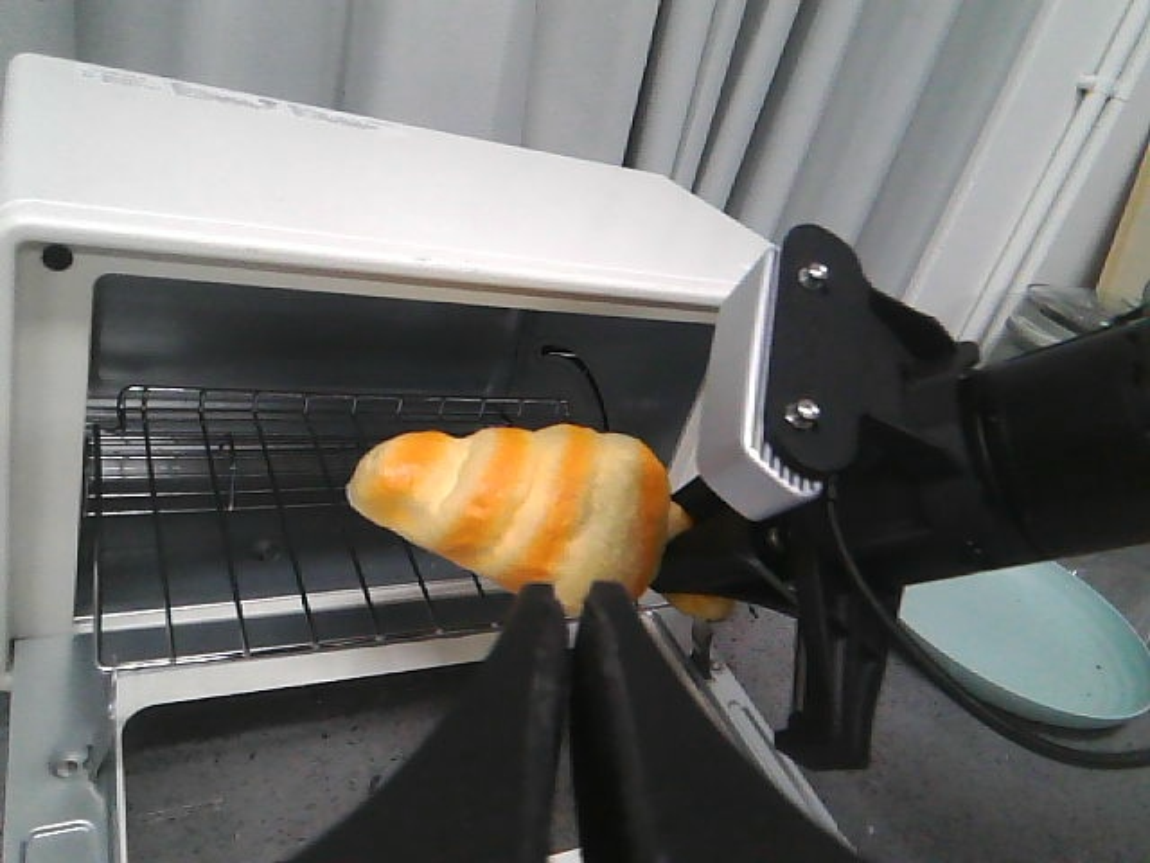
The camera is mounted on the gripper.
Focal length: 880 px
Query: Would you say the bread at (520, 513) is wider than 2.8 cm?
Result: Yes
Query: depth of the bread at (520, 513)
Use centimeters.
Result: 30.9 cm
